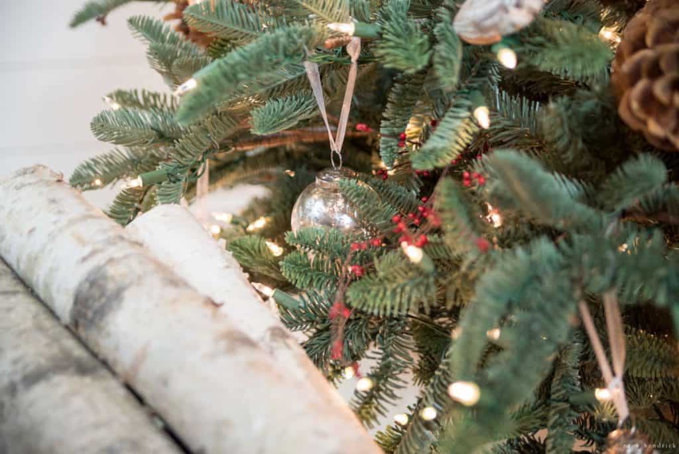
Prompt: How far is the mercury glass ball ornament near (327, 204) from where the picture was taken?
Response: 83.2cm

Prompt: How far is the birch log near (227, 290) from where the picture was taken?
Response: 70.6cm

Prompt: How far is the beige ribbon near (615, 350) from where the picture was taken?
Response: 62.7cm

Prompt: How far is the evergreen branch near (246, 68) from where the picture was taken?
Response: 66.5cm

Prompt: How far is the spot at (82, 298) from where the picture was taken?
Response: 65.5cm

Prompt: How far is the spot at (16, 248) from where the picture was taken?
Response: 71.9cm

